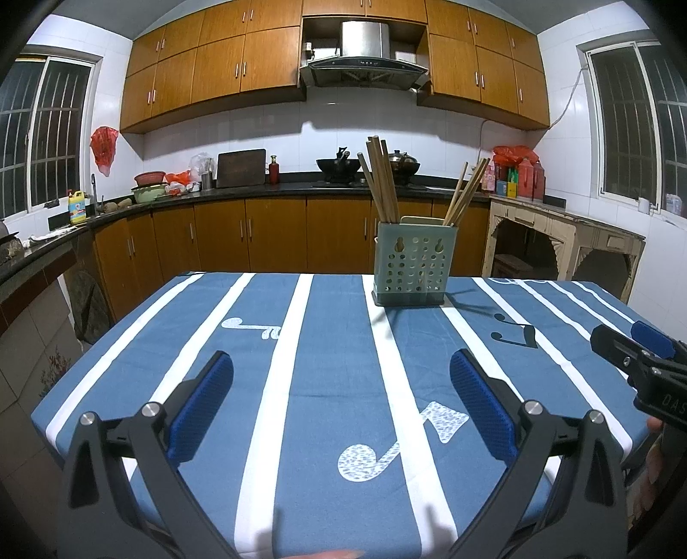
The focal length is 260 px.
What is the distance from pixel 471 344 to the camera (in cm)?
33.9

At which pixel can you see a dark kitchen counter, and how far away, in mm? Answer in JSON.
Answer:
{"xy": [257, 189], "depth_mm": 1548}

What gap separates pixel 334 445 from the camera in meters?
0.200

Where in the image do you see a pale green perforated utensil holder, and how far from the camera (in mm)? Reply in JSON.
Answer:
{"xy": [413, 267], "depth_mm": 425}

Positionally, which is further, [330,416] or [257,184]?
[257,184]

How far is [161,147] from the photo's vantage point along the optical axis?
1.796m

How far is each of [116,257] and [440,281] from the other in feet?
5.516

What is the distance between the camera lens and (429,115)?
1.768 m

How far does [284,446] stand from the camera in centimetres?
19.6

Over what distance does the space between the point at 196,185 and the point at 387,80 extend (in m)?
1.741

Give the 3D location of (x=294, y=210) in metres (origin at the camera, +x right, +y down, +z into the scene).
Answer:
(-0.285, -0.415, 1.513)

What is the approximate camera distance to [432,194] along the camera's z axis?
148.2cm

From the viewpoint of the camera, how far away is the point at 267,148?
187.2 cm

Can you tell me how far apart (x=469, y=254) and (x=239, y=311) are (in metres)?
1.586

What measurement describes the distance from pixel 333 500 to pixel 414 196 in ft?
5.107

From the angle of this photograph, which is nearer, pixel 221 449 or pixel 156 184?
pixel 221 449

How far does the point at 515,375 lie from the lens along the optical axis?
10.58 inches

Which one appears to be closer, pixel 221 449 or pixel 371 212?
pixel 221 449

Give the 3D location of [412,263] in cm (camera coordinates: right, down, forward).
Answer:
(11.5, -2.8, 42.5)
